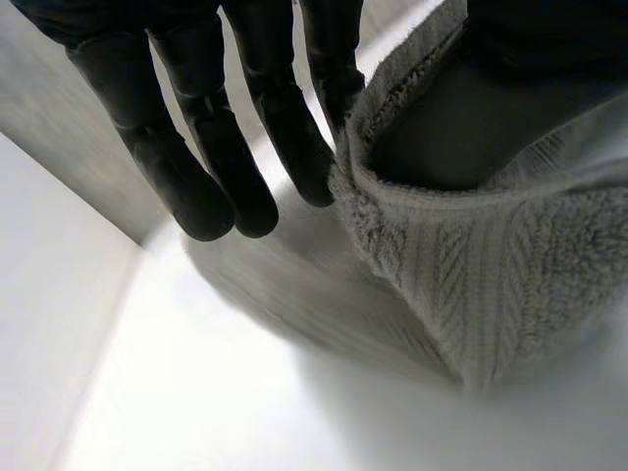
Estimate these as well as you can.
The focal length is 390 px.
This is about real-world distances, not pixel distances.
How far is the spot at pixel (304, 384) located from the spot at pixel (101, 290)? The estimated distance from the spot at pixel (101, 290) to the spot at pixel (304, 384) is 41.6cm.
Estimate how far from the lens the spot at pixel (209, 305) is. Along the camera's viewing axis, the spot at pixel (209, 305) is 32.4cm out.
How far off is the spot at pixel (52, 137) from whoever took this picture? In camera coordinates, the spot at pixel (52, 137) has a depth of 59.4cm.
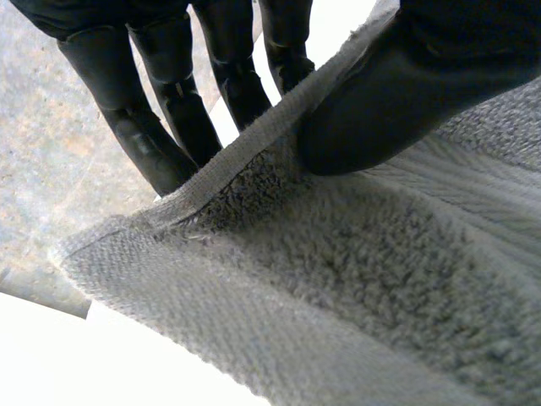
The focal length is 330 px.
How far is the spot at pixel (13, 100) located from the spot at pixel (30, 130)? The estimated distance from the spot at pixel (30, 130) to the spot at pixel (13, 100) is 4.6cm.
Estimate how far from the lens the spot at pixel (2, 114) is. Along the camera's viewing axis, the spot at pixel (2, 114) is 48.0cm out.
How far off is the spot at pixel (47, 294) from whoever took this picture? In camera coordinates, the spot at pixel (47, 294) has a depth of 54.8cm.
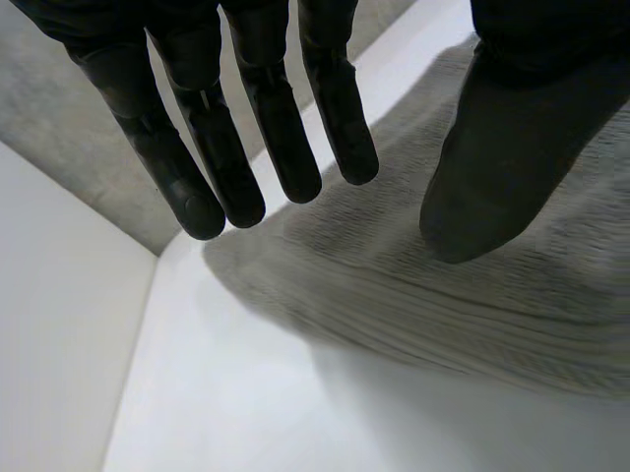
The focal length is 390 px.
How far is the spot at pixel (79, 223) located from the spot at pixel (231, 414)? The estimated distance from the spot at pixel (231, 414) to the spot at pixel (79, 223) is 46.5cm.
Estimate how far from the lens the spot at pixel (81, 147) is. Along the camera's viewing axis, the spot at pixel (81, 147) is 60.7cm out.
How far off is the spot at pixel (79, 223) from whoever took this picture? In camera coordinates, the spot at pixel (79, 223) has a depth of 57.3cm.
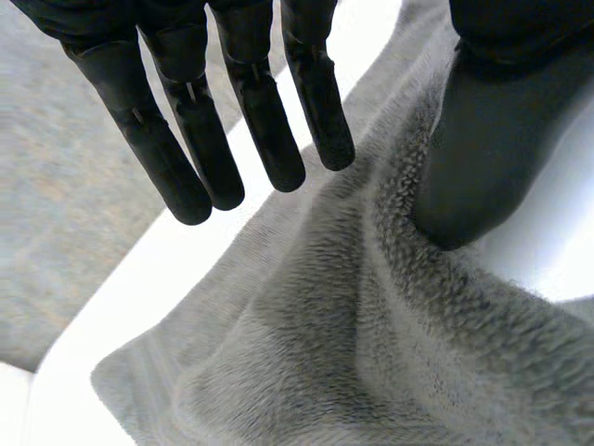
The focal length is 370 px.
How far is the spot at pixel (53, 336) located from the spot at pixel (45, 420)? The estimated distance from the spot at pixel (45, 420) to the spot at pixel (53, 336) is 19.3cm.
Estimate how far from the lens the spot at pixel (149, 283) is. Along the camera's viewing axis, the spot at pixel (149, 283) is 47.3cm out.
How far off is the spot at pixel (94, 410) from whoever took this picture? In camera coordinates, the spot at pixel (94, 410) has a depth of 36.7cm.
